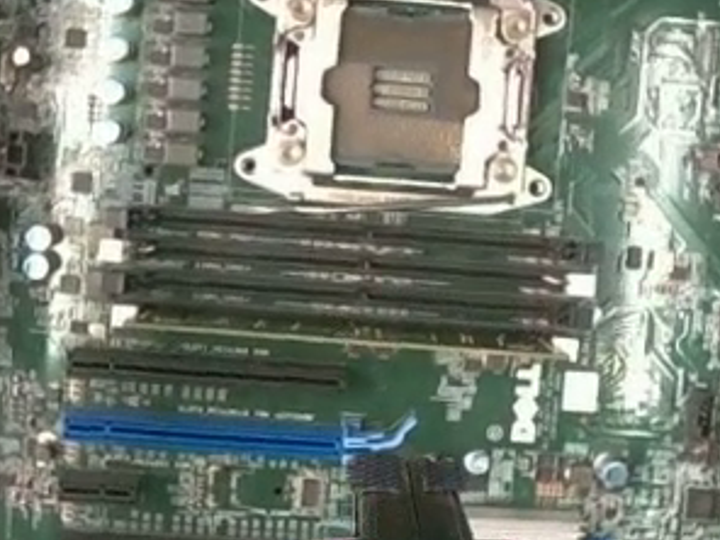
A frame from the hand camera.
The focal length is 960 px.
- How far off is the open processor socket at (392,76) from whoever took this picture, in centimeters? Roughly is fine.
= 31
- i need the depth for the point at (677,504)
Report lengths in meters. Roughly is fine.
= 0.33
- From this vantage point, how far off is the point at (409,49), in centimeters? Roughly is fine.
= 31
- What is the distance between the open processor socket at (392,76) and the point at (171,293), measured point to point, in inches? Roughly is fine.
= 4
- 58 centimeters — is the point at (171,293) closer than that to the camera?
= yes
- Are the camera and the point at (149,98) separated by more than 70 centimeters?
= no
